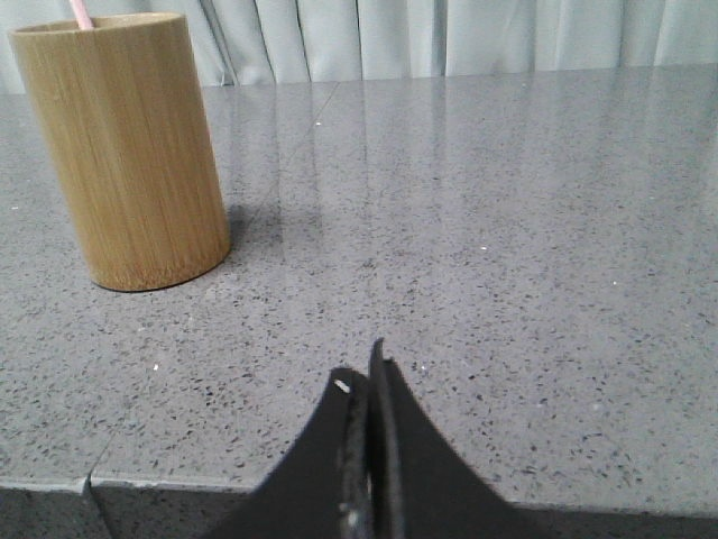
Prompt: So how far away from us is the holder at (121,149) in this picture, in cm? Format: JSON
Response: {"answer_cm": 26.2}

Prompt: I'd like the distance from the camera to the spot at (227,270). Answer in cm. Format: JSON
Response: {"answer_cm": 31.1}

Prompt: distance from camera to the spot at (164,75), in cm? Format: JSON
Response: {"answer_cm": 26.0}

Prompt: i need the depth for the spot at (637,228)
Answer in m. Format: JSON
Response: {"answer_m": 0.322}

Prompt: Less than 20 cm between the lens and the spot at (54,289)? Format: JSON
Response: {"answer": false}

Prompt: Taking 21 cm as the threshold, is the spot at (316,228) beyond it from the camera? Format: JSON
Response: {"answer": true}

